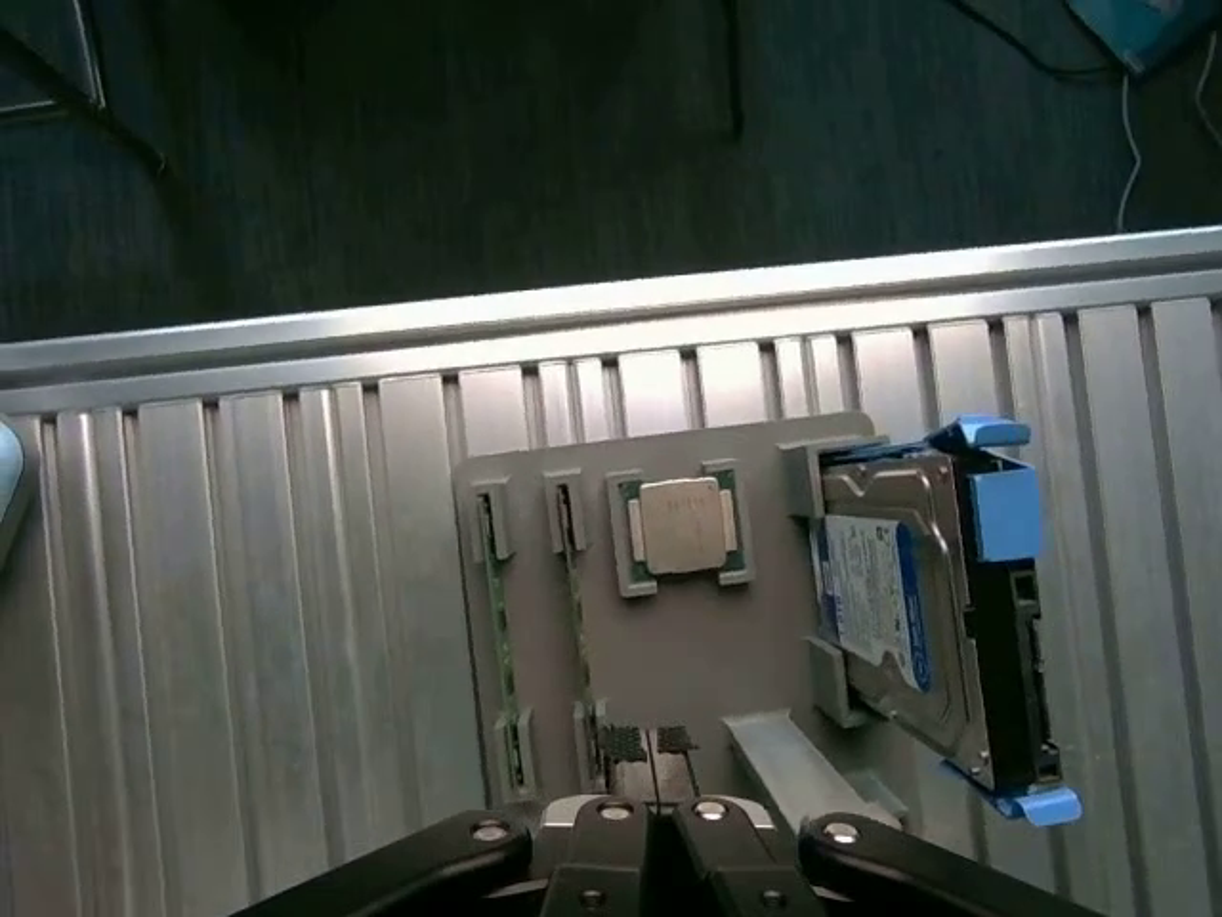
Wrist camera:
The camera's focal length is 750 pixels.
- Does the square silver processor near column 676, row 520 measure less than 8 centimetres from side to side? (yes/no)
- yes
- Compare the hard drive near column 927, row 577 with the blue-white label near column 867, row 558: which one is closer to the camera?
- the hard drive
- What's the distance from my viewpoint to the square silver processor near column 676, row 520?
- roughly 35.3 centimetres
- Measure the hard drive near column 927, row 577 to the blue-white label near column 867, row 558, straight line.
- roughly 4.8 centimetres
